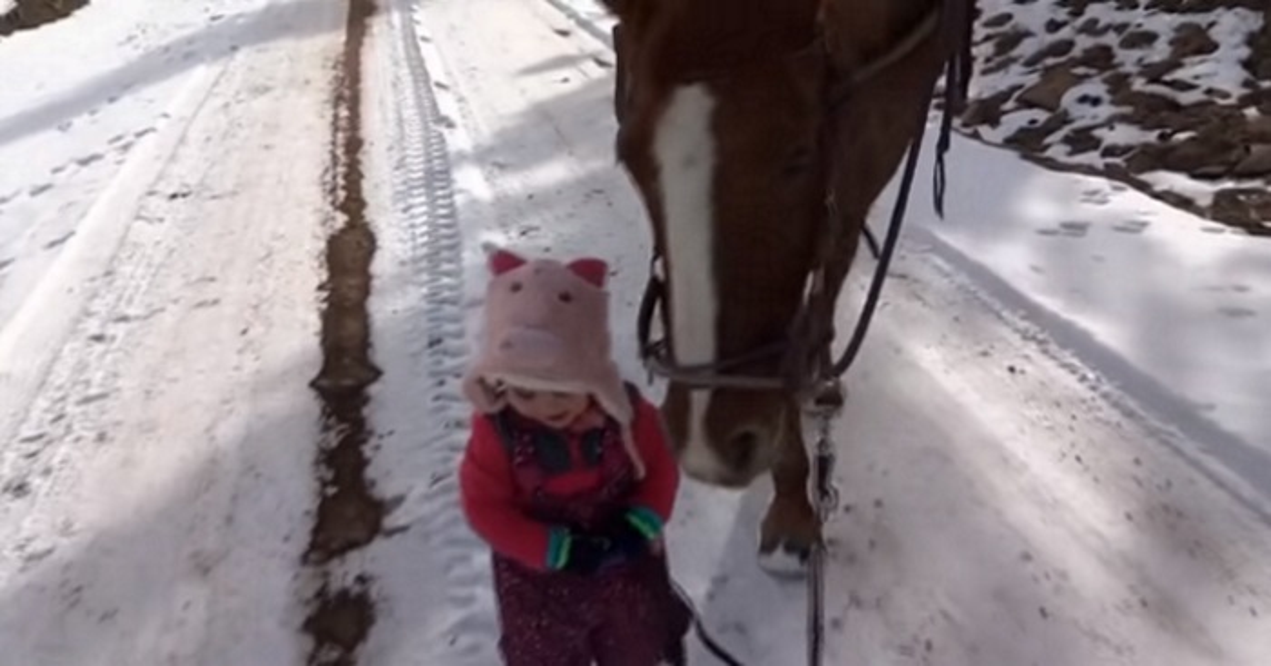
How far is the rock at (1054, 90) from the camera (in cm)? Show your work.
Endpoints: (1029, 106), (1072, 66)
Real span ≈ 32.5 cm
Span in the image = sqrt((1072 - 1029)^2 + (106 - 66)^2) = 59 px
Focal length ≈ 1200 px
Distance from the camera = focal length * real span / span in the image = 1200 * 32.5 / 59 = 661.0 cm
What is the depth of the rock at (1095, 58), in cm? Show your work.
Endpoints: (1077, 58), (1114, 58)
Real span ≈ 21.5 cm
Span in the image = 1114 - 1077 = 37 px
Distance from the camera = focal length * real span / span in the image = 1200 * 21.5 / 37 = 697.3 cm
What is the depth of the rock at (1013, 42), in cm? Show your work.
Endpoints: (994, 55), (1029, 30)
Real span ≈ 27.5 cm
Span in the image = sqrt((1029 - 994)^2 + (55 - 30)^2) = 43 px
Distance from the camera = focal length * real span / span in the image = 1200 * 27.5 / 43 = 767.4 cm
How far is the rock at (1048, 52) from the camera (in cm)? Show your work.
Endpoints: (1022, 62), (1075, 43)
Real span ≈ 34.0 cm
Span in the image = sqrt((1075 - 1022)^2 + (62 - 43)^2) = 56 px
Distance from the camera = focal length * real span / span in the image = 1200 * 34.0 / 56 = 728.6 cm
